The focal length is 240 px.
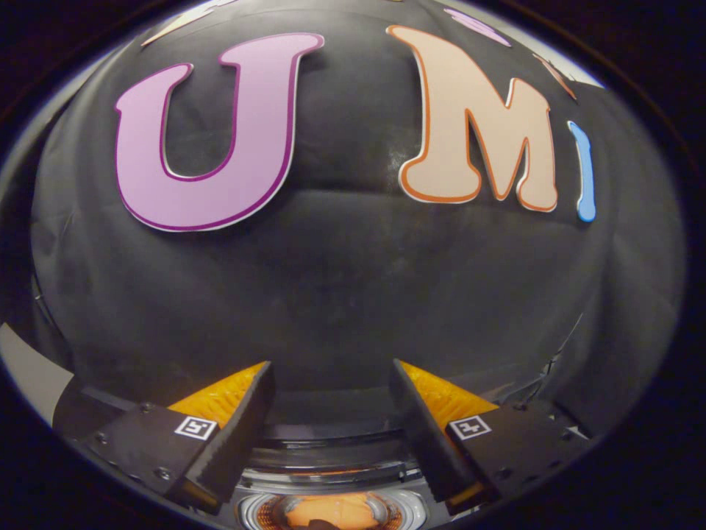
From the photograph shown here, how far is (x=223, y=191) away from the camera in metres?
0.22

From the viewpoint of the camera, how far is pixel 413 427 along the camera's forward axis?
0.08m

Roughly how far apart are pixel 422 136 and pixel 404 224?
0.11 m

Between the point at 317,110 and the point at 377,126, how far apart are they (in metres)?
0.06

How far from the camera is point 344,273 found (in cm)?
27.6

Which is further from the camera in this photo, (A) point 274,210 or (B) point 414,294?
(B) point 414,294

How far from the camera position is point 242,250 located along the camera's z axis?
0.25 metres

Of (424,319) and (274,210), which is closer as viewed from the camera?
(274,210)

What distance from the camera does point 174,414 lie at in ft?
0.18

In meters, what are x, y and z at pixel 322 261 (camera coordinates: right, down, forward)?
(-0.034, -0.004, 0.267)

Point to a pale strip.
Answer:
(29,371)

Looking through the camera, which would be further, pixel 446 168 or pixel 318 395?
pixel 318 395

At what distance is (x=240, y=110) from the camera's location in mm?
180

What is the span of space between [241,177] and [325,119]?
10.9 centimetres

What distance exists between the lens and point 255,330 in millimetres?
299

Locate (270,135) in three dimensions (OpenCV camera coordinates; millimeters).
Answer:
(-80, -149, 198)

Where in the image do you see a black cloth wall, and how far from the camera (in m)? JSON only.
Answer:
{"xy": [334, 280], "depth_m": 0.278}

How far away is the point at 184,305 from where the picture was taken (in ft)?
0.90

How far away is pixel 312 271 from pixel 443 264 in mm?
161
